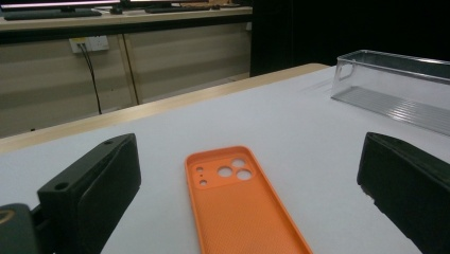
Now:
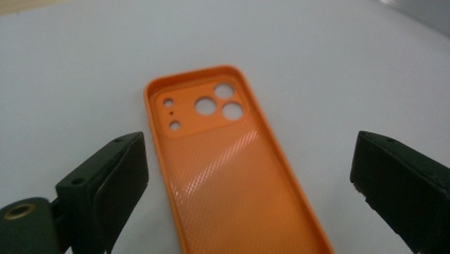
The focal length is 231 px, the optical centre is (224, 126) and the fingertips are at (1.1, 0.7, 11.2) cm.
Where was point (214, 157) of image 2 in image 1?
[229, 201]
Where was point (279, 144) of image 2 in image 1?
[278, 194]
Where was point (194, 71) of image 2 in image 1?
[218, 150]
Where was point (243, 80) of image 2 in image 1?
[251, 155]
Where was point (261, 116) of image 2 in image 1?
[264, 176]
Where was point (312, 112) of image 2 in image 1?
[304, 175]
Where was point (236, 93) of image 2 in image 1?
[246, 163]
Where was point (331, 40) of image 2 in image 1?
[320, 130]
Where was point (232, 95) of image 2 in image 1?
[244, 165]
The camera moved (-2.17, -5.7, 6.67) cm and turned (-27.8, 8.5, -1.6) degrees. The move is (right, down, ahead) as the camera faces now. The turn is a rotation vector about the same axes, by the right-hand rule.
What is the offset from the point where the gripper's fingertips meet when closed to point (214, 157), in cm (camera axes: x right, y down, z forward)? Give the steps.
Same point in image 1: (229, 201)
Lens distortion: small
Corrected for the turn = (229, 201) rotated by (27.8, -8.5, 1.6) degrees = (194, 86)
Parallax in y = 86 - 157 = -71 px
Pixels from centre = 86 - 126 = -40 px
Depth = (focal length * move down - pixels from centre * move ahead) / parallax = (231 * (-5.7) - (-40) * 6.67) / (-71) = (-1316.7 - (-266.8)) / (-71) = -1049.9 / (-71) = 14.8 cm
Right of the camera = (x - centre x) * depth / focal length = (214 - 224) * 14.8 / 231 = -0.6 cm
Down from the camera = (y - centre y) * depth / focal length = (157 - 126) * 14.8 / 231 = 2.0 cm
Offset = (right, down, depth) - fingertips = (-0.6, 2.0, 14.8) - (1.1, 0.7, 11.2) = (-1.7, 1.3, 3.6) cm
Is that point where the fingertips would close? no
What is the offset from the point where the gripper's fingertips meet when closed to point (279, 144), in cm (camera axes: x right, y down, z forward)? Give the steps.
Same point in image 1: (278, 194)
Lens distortion: small
Corrected for the turn = (278, 194) rotated by (27.8, -8.5, 1.6) degrees = (241, 80)
Parallax in y = 80 - 144 = -64 px
Pixels from centre = 80 - 126 = -46 px
Depth = (focal length * move down - pixels from centre * move ahead) / parallax = (231 * (-5.7) - (-46) * 6.67) / (-64) = (-1316.7 - (-306.82)) / (-64) = -1009.88 / (-64) = 15.8 cm
Right of the camera = (x - centre x) * depth / focal length = (279 - 224) * 15.8 / 231 = 3.8 cm
Down from the camera = (y - centre y) * depth / focal length = (144 - 126) * 15.8 / 231 = 1.2 cm
Offset = (right, down, depth) - fingertips = (3.8, 1.2, 15.8) - (1.1, 0.7, 11.2) = (2.7, 0.5, 4.6) cm
Is that point where the fingertips would close? no
